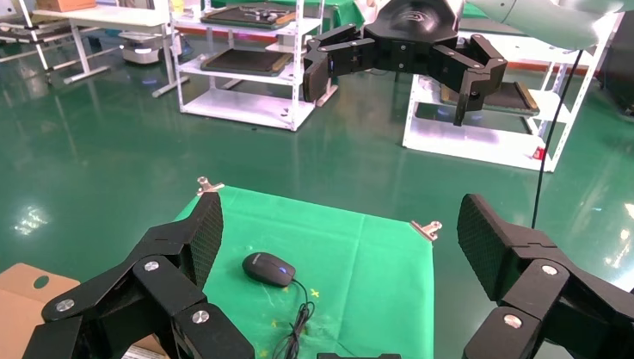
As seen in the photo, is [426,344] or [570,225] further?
[570,225]

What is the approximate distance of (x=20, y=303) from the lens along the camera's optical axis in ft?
1.980

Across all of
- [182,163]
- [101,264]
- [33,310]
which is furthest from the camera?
[182,163]

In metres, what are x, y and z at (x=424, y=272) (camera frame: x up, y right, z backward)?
(-0.191, 0.221, -0.763)

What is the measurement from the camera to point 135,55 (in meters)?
3.757

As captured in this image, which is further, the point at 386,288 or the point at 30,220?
the point at 30,220

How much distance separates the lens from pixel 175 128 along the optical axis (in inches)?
106.65

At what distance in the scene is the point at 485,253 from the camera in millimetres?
134

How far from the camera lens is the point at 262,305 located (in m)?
0.678

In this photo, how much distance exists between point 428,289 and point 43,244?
1.781 m

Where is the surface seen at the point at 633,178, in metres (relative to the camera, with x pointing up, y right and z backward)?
(0.005, 2.008, -2.333)

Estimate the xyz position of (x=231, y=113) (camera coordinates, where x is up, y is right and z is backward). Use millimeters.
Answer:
(512, -657, -2903)

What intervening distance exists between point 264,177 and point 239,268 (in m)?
1.525

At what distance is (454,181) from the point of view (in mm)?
2295

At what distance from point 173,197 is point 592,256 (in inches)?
83.34

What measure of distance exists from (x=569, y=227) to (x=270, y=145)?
181.3 cm

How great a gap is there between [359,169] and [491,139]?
1.091 meters

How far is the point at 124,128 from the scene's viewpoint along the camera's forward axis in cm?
266.9

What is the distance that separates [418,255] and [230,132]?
2134mm

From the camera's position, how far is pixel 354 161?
2.444 metres

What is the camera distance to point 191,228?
0.128 metres

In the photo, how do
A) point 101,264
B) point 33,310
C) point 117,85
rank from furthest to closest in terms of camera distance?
point 117,85, point 101,264, point 33,310
